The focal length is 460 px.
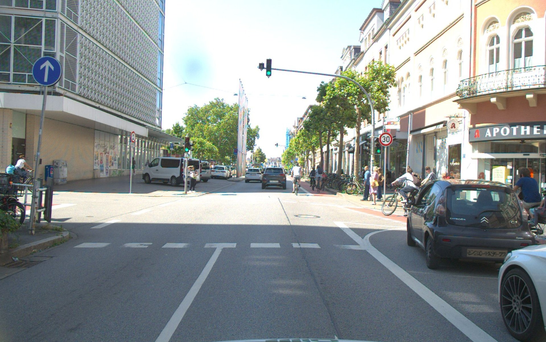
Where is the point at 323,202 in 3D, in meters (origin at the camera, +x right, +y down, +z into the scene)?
(2.08, 1.49, 20.79)

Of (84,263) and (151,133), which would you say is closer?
(84,263)

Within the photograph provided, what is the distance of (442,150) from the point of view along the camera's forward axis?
28.4m

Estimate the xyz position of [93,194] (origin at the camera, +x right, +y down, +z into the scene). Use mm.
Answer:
(-9404, 1264, 23516)

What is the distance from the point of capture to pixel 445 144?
2796cm

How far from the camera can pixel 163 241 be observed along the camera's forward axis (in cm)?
958

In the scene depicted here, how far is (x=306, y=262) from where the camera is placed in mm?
7575

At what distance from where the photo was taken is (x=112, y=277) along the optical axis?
6547 mm

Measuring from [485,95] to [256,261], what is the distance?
17909mm

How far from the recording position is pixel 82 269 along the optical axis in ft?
23.2

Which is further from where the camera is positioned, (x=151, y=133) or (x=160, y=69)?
(x=160, y=69)

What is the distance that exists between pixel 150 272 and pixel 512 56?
21.0m

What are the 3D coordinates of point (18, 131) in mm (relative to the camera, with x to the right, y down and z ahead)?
(-14492, -1945, 25699)

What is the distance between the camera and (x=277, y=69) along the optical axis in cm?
2363

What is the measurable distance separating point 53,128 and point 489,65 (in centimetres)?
2551

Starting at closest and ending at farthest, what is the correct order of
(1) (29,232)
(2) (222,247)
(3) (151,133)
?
(2) (222,247) < (1) (29,232) < (3) (151,133)

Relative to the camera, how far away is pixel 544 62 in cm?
2066

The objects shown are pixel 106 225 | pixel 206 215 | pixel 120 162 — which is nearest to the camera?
pixel 106 225

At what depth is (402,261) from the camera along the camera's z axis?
312 inches

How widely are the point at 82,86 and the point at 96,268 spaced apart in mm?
26539

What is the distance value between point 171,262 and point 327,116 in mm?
29882

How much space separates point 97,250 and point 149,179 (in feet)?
85.5
